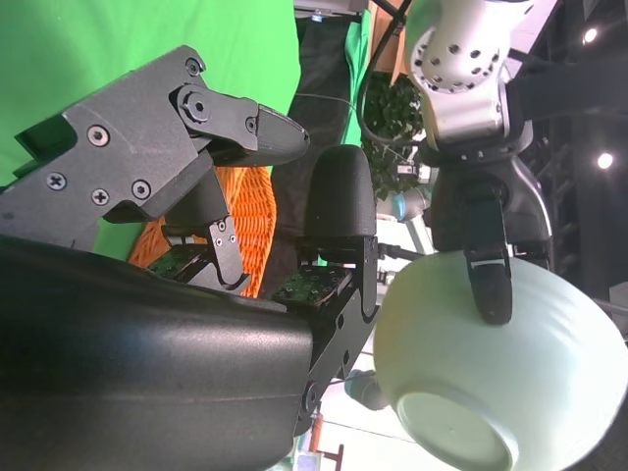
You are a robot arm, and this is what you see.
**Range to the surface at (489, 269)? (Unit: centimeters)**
23.5 centimeters

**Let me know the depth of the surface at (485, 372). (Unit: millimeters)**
238 millimeters

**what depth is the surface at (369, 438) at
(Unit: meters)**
1.743 meters

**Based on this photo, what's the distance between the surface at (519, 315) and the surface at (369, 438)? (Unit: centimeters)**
174.8 centimeters

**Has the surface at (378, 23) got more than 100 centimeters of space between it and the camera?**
Yes

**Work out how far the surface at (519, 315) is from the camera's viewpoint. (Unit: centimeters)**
24.0 centimeters

